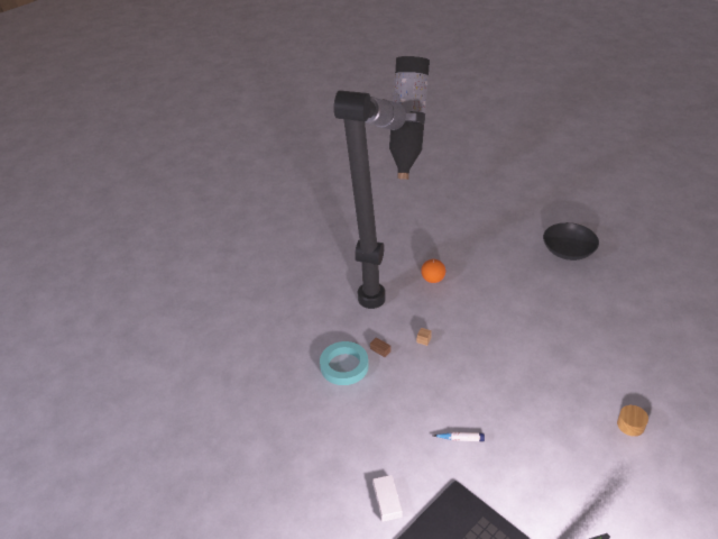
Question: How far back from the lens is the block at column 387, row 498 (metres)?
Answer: Roughly 1.30 metres

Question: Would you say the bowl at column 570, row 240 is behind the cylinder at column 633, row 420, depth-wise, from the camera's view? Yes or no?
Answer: Yes

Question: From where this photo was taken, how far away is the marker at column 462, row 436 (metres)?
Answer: Roughly 1.40 metres

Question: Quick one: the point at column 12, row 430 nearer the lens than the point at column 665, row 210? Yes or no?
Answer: Yes

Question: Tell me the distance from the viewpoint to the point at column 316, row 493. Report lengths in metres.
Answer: Roughly 1.34 metres

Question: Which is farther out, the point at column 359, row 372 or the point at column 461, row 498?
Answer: The point at column 359, row 372

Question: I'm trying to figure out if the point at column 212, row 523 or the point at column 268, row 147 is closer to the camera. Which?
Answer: The point at column 212, row 523

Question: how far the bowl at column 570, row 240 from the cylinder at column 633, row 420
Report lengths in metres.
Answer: Roughly 0.62 metres

